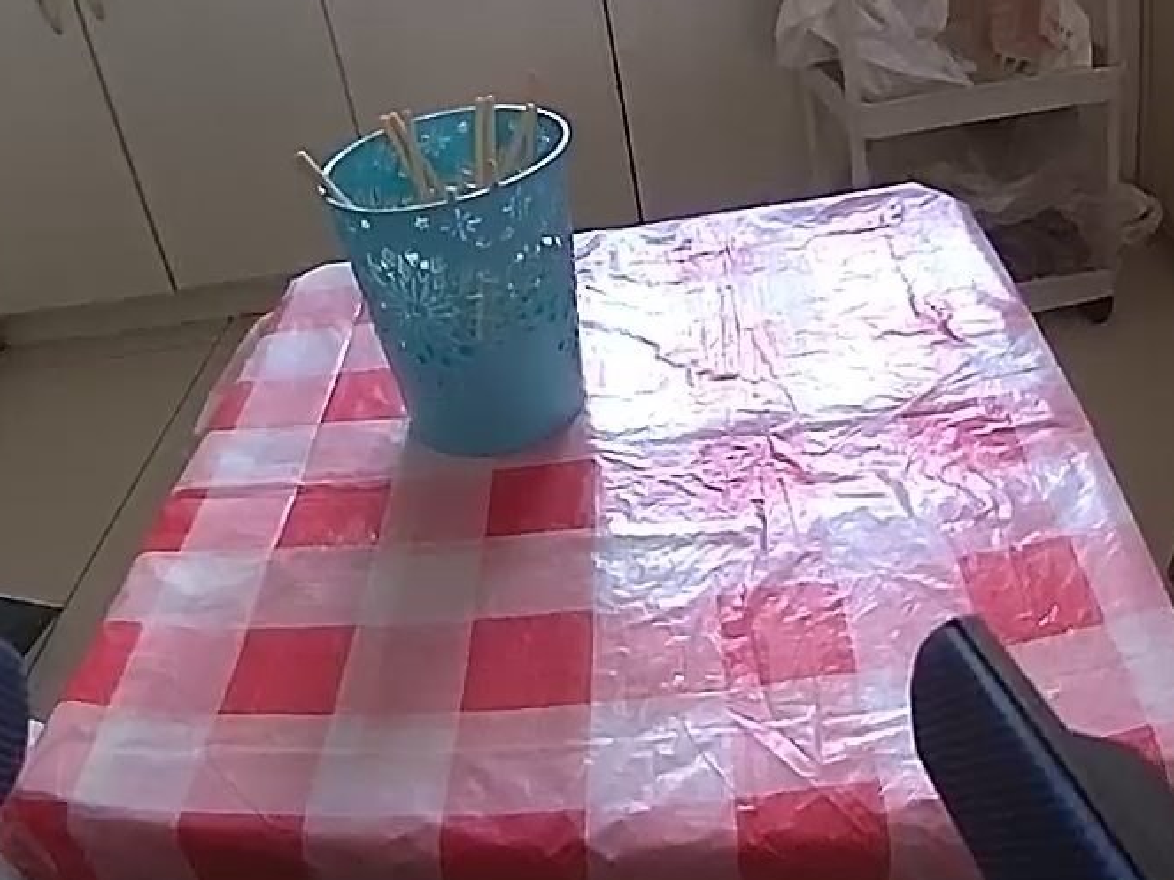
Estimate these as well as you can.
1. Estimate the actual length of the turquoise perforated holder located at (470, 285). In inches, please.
7.8 in.
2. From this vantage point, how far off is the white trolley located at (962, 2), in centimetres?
115.5 cm.
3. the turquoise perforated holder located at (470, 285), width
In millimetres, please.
113 mm.
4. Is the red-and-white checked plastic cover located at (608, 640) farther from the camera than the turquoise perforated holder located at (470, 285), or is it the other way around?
The turquoise perforated holder.
